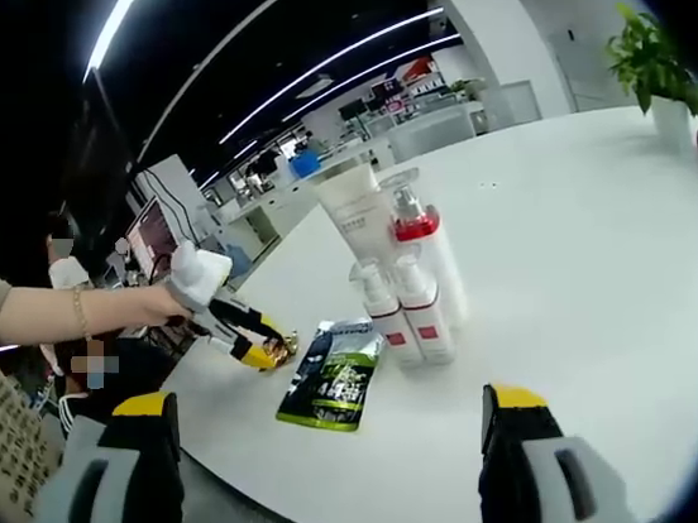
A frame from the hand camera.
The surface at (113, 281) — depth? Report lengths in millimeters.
1115 mm.

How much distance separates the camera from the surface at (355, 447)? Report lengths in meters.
0.195 m.

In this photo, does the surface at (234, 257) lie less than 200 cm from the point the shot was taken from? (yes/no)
No.

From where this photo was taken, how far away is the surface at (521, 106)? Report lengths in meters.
1.272 m.

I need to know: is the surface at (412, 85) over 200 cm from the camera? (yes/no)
Yes.

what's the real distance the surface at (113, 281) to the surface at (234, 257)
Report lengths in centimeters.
228.2 cm.

